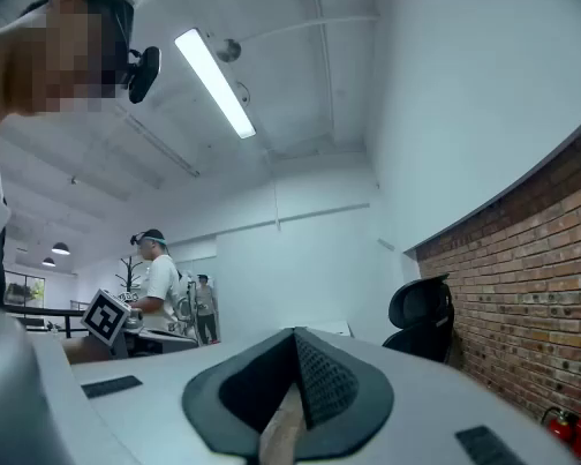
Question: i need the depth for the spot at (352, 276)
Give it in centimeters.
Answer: 199.8 centimeters

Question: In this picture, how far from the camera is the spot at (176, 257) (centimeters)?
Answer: 282.0 centimeters

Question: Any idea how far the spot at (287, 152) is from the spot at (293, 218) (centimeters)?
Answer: 111.9 centimeters

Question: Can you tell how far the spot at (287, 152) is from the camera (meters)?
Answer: 2.672 meters

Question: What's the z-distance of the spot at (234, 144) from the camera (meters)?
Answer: 2.656 meters

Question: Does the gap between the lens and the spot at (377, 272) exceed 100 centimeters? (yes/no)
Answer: yes

